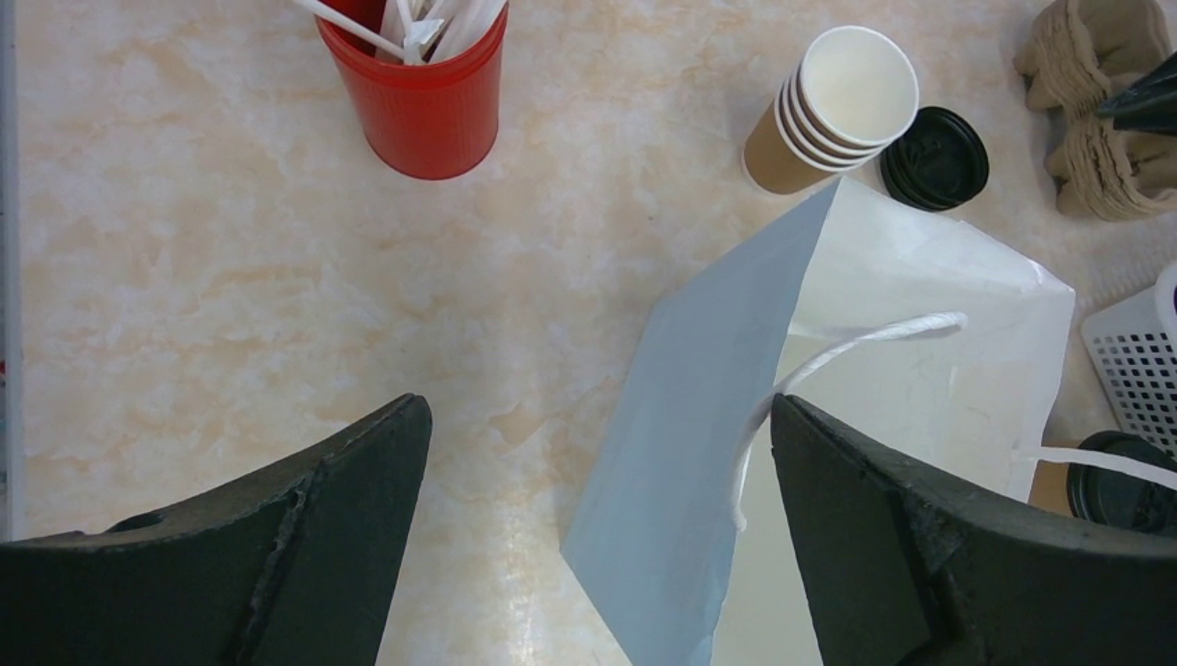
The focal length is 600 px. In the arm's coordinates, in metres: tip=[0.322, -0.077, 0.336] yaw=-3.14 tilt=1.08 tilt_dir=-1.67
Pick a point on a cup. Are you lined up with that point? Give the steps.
Cup: at (426, 104)
Spot straight below the gripper: (521, 440)
Gap right in the image: about -0.070 m
Gap up in the image: about 0.196 m
Image right, in the arm's axes = (cos(yaw), sin(yaw)) = (cos(-3.14), sin(-3.14)) = (-1.000, -0.002)
Image up, in the arm's axes = (-sin(yaw), cos(yaw)) = (0.002, -1.000)
Move = gap right * image right + gap up * image up = -0.070 * (-1.000, -0.002) + 0.196 * (0.002, -1.000) = (0.070, -0.196) m
New position = tip + move = (0.322, -0.077) + (0.070, -0.196) = (0.392, -0.273) m
Distance to move = sqrt(0.070^2 + (-0.196)^2) = 0.208 m
Lined up (within 0.02 m)? 0.208 >= 0.02, so no
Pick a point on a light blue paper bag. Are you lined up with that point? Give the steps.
Light blue paper bag: at (647, 548)
Spot straight below the gripper: (521, 440)
Gap right in the image: about 0.047 m
Gap up in the image: about -0.052 m
Image right, in the arm's axes = (cos(yaw), sin(yaw)) = (cos(-3.14), sin(-3.14)) = (-1.000, -0.002)
Image up, in the arm's axes = (-sin(yaw), cos(yaw)) = (0.002, -1.000)
Move = gap right * image right + gap up * image up = 0.047 * (-1.000, -0.002) + (-0.052) * (0.002, -1.000) = (-0.047, 0.052) m
New position = tip + move = (0.322, -0.077) + (-0.047, 0.052) = (0.275, -0.025) m
Distance to move = sqrt((-0.047)^2 + 0.052^2) = 0.070 m
Lined up (within 0.02 m)? 0.070 >= 0.02, so no
